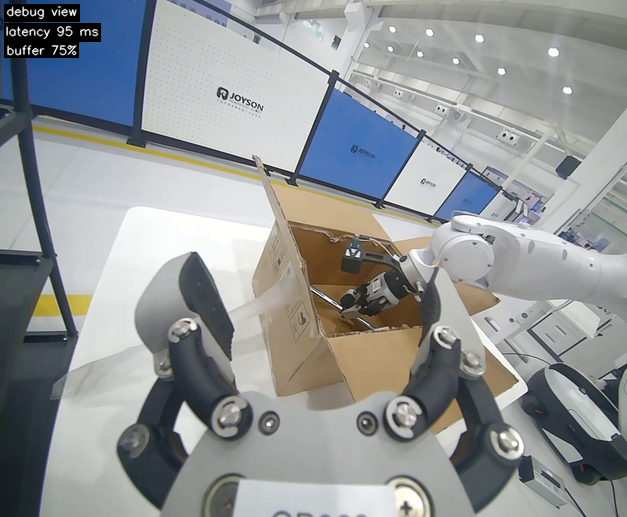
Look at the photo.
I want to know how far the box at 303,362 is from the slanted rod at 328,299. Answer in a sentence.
distance from the box at 303,362 to the slanted rod at 328,299 is roughly 0.23 metres
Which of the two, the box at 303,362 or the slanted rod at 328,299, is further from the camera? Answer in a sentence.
Ranking the box at 303,362 and the slanted rod at 328,299 by depth, the farther comes out as the slanted rod.
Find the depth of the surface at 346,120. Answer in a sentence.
The range from the camera to the surface at 346,120 is 2.44 metres.
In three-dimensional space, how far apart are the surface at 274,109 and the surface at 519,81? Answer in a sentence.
Going straight from the surface at 274,109 to the surface at 519,81 covers 6.00 metres.
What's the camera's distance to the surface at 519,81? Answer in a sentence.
Relative to the camera, the surface at 519,81 sits at a depth of 4.68 metres.
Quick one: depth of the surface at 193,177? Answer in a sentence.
The distance between the lens and the surface at 193,177 is 1.94 metres.
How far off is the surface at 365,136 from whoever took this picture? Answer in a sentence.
The surface at 365,136 has a depth from the camera of 2.63 metres.
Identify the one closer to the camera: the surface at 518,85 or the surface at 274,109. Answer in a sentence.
Checking the surface at 518,85 against the surface at 274,109, the one with less depth is the surface at 274,109.
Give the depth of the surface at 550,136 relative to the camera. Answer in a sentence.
Seen from the camera, the surface at 550,136 lies at a depth of 4.49 metres.
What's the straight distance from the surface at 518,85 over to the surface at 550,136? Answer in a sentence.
The distance of the surface at 518,85 from the surface at 550,136 is about 1.37 metres.
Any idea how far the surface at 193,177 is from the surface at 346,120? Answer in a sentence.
The straight-line distance between the surface at 193,177 and the surface at 346,120 is 1.63 metres.
